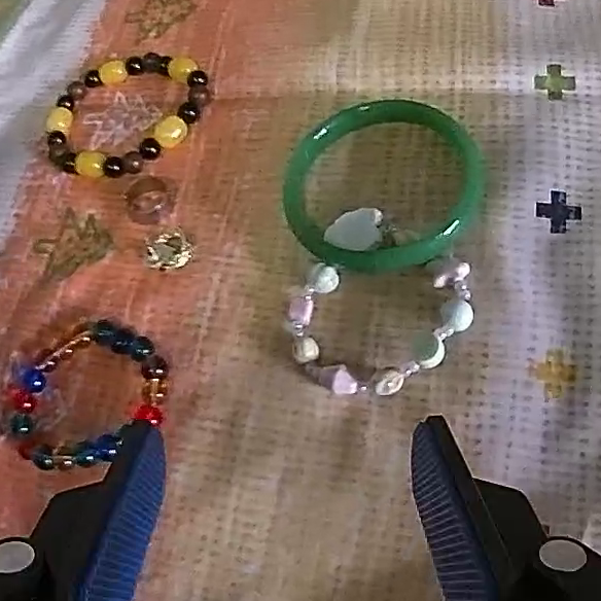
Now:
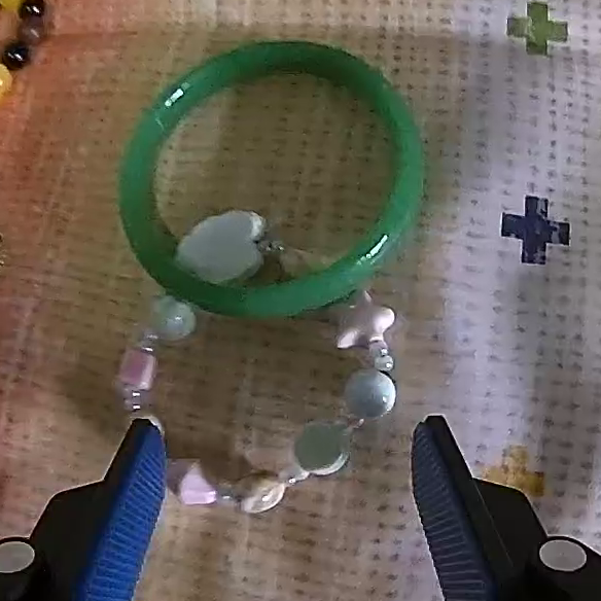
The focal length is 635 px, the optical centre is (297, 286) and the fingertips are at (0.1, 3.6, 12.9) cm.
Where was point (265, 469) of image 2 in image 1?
[389, 366]
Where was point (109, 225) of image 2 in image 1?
[272, 225]
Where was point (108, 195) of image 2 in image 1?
[271, 205]
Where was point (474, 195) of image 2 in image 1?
[517, 192]
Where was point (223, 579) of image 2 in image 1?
[360, 450]
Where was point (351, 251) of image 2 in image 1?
[439, 228]
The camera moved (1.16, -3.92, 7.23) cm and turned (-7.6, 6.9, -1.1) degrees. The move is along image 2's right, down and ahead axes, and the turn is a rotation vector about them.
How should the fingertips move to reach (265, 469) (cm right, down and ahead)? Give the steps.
In image 1: (389, 366)
Lens distortion: small
Corrected for the turn = (389, 366) rotated by (7.6, -6.9, 1.1) degrees = (311, 282)
Shift in y = 282 - 469 = -187 px
Pixels from centre = 282 - 286 = -4 px
Depth = (focal length · move down - pixels from centre · move ahead) / shift = (635 · (-3.92) - (-4) · 7.23) / (-187) = (-2489.2 - (-28.92)) / (-187) = -2460.28 / (-187) = 13.2 cm
Right of the camera = (x - centre x) · depth / focal length = (265 - 297) · 13.2 / 635 = -0.7 cm
Down from the camera = (y - centre y) · depth / focal length = (469 - 286) · 13.2 / 635 = 3.8 cm
From the fingertips = (right, down, depth) - fingertips = (-0.7, 3.8, 13.2) - (0.1, 3.6, 12.9) = (-0.8, 0.2, 0.3) cm
Between the fingers? yes
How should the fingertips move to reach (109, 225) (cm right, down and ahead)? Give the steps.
In image 1: (272, 225)
Lens distortion: small
Corrected for the turn = (272, 225) rotated by (7.6, -6.9, 1.1) degrees = (195, 136)
Shift in y = 136 - 225 = -89 px
Pixels from centre = 136 - 286 = -150 px
Depth = (focal length · move down - pixels from centre · move ahead) / shift = (635 · (-3.92) - (-150) · 7.23) / (-89) = (-2489.2 - (-1084.5)) / (-89) = -1404.7 / (-89) = 15.8 cm
Right of the camera = (x - centre x) · depth / focal length = (109 - 297) · 15.8 / 635 = -4.7 cm
Down from the camera = (y - centre y) · depth / focal length = (225 - 286) · 15.8 / 635 = -1.5 cm
From the fingertips = (right, down, depth) - fingertips = (-4.7, -1.5, 15.8) - (0.1, 3.6, 12.9) = (-4.8, -5.1, 2.9) cm
Between the fingers? no
